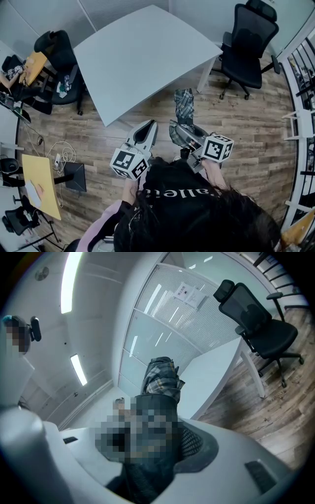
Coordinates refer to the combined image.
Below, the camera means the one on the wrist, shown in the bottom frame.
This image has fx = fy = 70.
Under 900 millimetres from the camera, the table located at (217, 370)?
Yes.
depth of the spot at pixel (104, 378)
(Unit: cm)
Estimated at 290.5 centimetres.
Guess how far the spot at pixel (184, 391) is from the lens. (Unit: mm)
It's about 759 millimetres away.
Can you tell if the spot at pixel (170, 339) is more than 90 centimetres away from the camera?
Yes.
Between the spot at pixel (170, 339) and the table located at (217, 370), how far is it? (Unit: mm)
It's about 1128 millimetres.
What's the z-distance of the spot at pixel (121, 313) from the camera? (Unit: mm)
It's roughly 1332 millimetres from the lens.
